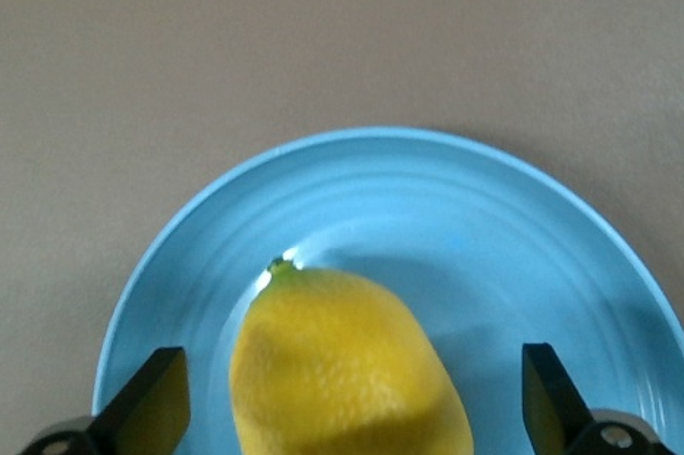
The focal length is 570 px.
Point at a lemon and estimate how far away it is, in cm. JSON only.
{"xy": [347, 404], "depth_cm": 14.0}
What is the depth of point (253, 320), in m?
0.162
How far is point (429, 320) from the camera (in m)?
0.189
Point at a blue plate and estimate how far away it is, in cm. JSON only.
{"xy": [499, 260], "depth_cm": 18.4}
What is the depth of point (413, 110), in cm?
20.3
